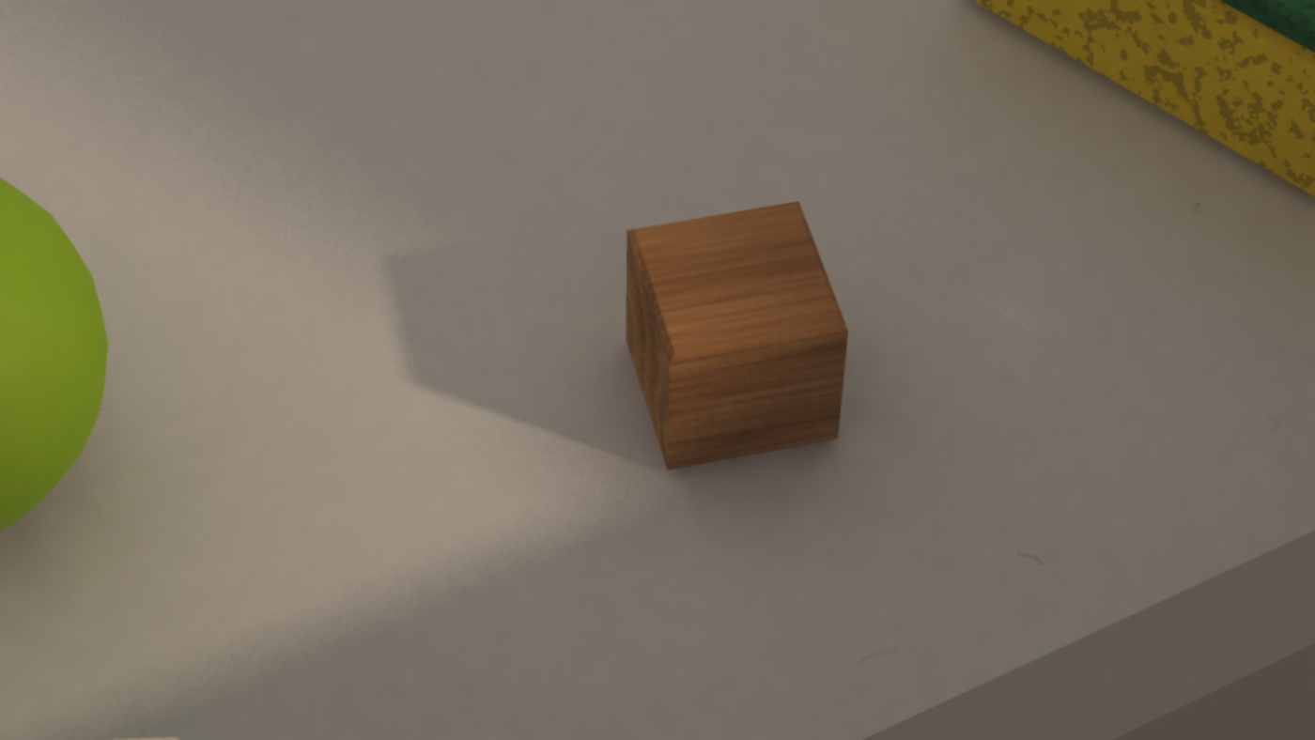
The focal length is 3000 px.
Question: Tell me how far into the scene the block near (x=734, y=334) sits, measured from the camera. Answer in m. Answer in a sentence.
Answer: The block near (x=734, y=334) is at a depth of 0.449m.

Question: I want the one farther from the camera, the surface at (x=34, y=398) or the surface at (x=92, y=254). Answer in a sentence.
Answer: Depth comparison of the surface at (x=34, y=398) and the surface at (x=92, y=254): the farther is the surface at (x=92, y=254).

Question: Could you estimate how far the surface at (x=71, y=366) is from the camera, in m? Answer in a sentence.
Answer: The picture puts the surface at (x=71, y=366) at a depth of 0.432m.

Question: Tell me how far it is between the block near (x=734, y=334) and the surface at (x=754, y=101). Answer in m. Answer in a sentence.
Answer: Going straight from the block near (x=734, y=334) to the surface at (x=754, y=101) covers 0.083m.

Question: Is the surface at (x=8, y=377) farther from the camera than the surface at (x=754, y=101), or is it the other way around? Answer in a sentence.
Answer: Of the surface at (x=8, y=377) and the surface at (x=754, y=101), the more remote from the camera is the surface at (x=754, y=101).

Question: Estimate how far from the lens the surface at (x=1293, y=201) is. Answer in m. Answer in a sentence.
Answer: Looking through the camera, the surface at (x=1293, y=201) is about 0.506m away.

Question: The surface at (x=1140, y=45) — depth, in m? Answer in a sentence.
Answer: Relative to the camera, the surface at (x=1140, y=45) sits at a depth of 0.512m.

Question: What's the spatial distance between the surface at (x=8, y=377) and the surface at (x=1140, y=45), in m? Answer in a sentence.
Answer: Taking depth into account, the surface at (x=8, y=377) and the surface at (x=1140, y=45) are 0.203m apart.

